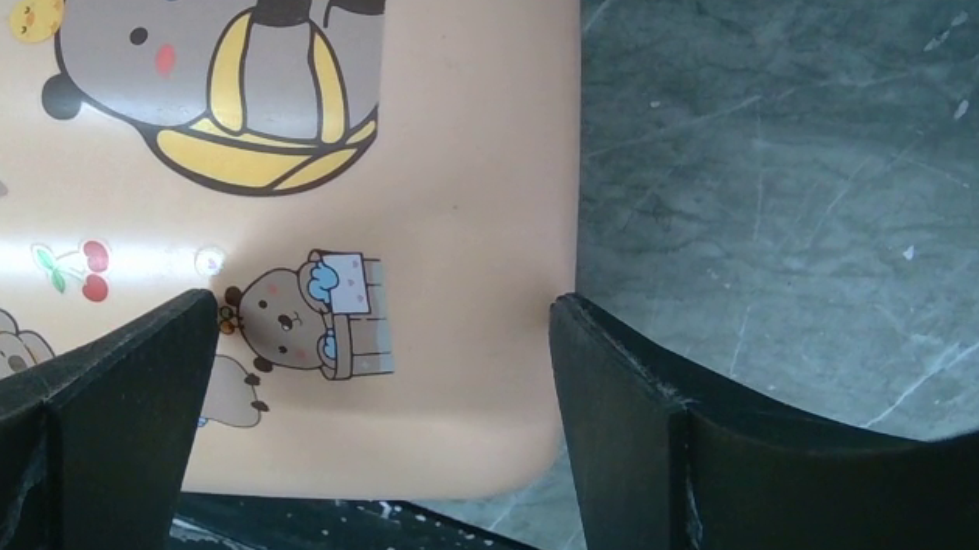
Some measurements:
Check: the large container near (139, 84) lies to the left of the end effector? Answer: Yes.
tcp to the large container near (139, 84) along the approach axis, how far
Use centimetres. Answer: 3.9
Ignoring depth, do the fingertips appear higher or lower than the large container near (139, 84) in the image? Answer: Lower.
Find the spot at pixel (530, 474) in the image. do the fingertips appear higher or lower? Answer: Higher.
